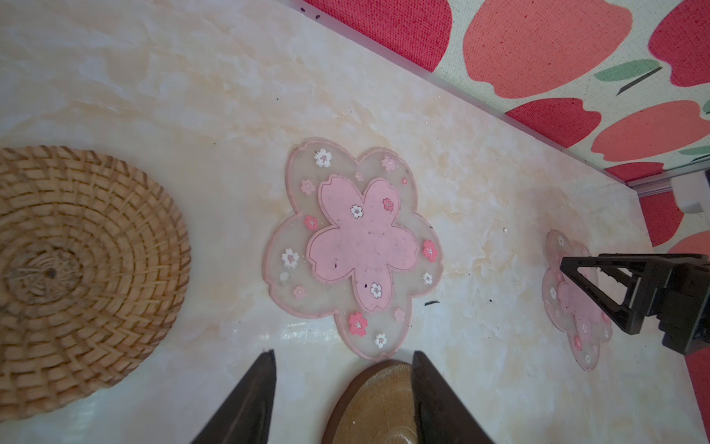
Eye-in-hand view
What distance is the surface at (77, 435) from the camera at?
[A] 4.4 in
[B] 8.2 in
A
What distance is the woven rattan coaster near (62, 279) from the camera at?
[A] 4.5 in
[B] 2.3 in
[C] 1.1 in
A
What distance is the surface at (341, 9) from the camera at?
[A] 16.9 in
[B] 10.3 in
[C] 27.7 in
B
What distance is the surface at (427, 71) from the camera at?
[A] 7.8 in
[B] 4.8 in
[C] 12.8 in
C
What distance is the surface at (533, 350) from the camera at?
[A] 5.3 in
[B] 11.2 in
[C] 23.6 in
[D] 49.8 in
B
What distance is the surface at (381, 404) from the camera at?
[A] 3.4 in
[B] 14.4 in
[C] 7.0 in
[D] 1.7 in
C
